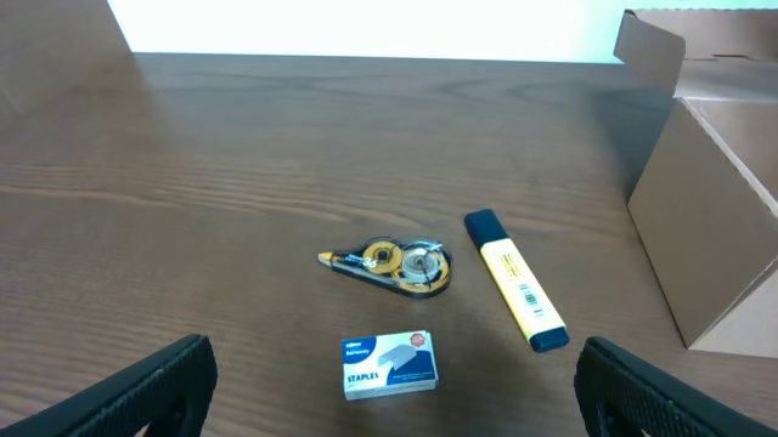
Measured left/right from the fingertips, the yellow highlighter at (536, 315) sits 89 mm to the right.
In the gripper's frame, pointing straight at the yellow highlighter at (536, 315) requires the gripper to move down.
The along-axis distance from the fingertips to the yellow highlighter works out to 122 mm.
